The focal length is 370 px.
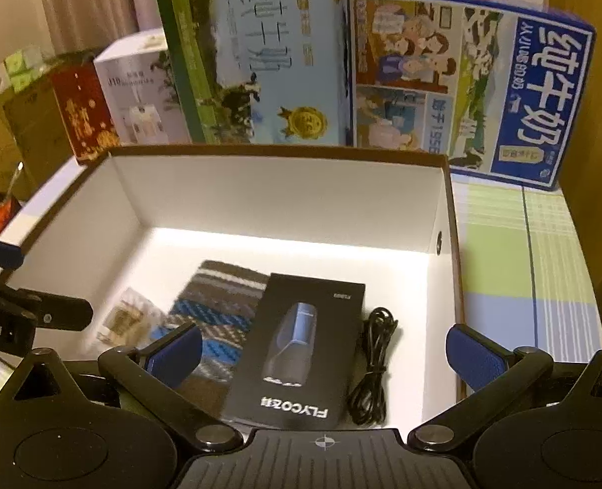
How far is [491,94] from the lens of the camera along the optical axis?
35.8 cm

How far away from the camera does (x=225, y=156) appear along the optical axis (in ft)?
1.075

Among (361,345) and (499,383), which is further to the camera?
(361,345)

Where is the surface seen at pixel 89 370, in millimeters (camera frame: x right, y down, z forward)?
(-53, 31, 79)

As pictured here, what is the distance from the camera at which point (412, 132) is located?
431mm

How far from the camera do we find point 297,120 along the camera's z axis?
42.6 centimetres

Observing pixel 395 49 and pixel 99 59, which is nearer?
pixel 395 49

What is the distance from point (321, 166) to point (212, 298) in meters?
0.147

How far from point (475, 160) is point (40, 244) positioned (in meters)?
0.487

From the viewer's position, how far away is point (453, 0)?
0.302 meters

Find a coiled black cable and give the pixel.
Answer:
[373,371]

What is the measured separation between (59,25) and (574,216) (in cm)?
211.5

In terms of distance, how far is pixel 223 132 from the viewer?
46.1 centimetres

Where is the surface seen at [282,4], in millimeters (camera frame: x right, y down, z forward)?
(-22, -242, 323)

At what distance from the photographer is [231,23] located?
1.140ft

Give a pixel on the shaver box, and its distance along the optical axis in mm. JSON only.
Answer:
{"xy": [301, 346], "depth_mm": 255}

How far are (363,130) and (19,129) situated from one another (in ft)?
3.502

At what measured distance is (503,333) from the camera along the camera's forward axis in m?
0.288

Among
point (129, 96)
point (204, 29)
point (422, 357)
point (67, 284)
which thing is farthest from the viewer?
point (129, 96)
